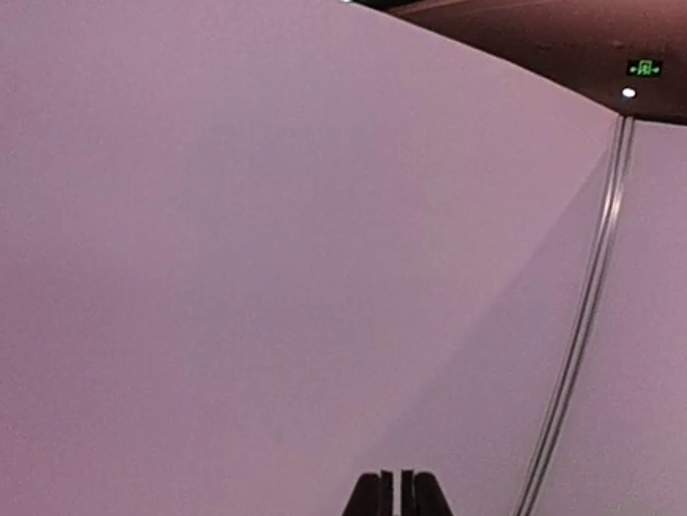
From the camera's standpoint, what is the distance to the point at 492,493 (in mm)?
1051

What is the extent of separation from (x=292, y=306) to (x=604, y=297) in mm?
652

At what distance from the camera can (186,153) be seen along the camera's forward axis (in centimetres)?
59.6

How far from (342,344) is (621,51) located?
307.1cm

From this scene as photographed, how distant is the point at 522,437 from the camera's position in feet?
3.406

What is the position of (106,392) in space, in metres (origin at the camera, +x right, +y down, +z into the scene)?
(-0.301, 0.171, 0.625)

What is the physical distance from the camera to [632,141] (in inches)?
37.03

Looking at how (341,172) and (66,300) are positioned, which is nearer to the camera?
(66,300)

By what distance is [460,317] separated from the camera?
2.828 feet

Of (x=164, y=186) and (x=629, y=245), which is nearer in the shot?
(x=164, y=186)

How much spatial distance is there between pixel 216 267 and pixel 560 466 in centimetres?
85.8

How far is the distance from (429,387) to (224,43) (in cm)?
61.4

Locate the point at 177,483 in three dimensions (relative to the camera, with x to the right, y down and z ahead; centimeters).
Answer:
(-24.1, 32.2, 70.2)

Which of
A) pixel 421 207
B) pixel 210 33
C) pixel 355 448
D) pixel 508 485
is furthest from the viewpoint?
pixel 508 485

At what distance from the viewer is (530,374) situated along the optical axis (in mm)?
990

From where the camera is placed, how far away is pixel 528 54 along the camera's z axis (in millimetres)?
3471

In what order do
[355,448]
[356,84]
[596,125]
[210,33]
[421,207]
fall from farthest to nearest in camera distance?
1. [596,125]
2. [355,448]
3. [421,207]
4. [356,84]
5. [210,33]

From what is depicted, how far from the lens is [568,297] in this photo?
98.5 cm

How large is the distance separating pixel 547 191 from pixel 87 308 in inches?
29.15

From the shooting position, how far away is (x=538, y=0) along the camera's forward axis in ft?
8.582

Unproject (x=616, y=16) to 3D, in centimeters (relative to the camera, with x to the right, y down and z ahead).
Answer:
(147.9, -131.0, 245.4)

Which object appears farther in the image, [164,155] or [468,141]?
[468,141]

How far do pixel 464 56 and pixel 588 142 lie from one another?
0.336 meters
